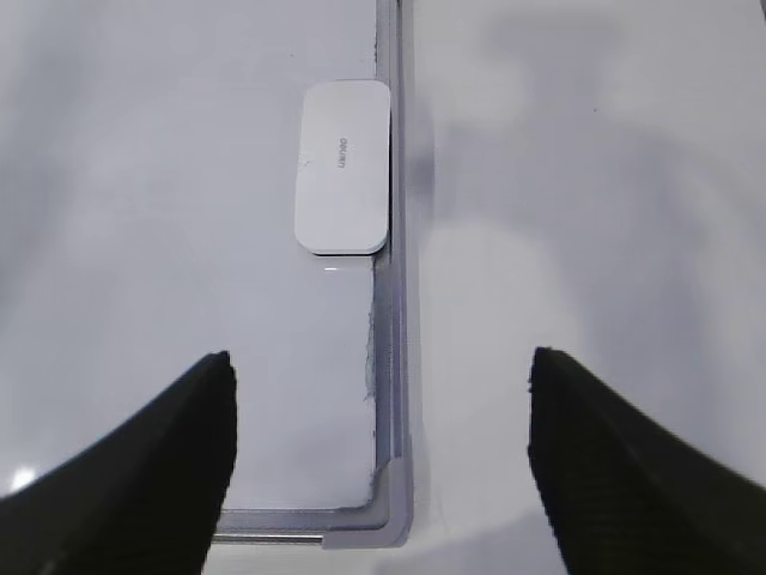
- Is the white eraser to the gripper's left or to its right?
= left
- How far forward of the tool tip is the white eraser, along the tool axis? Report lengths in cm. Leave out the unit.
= 27
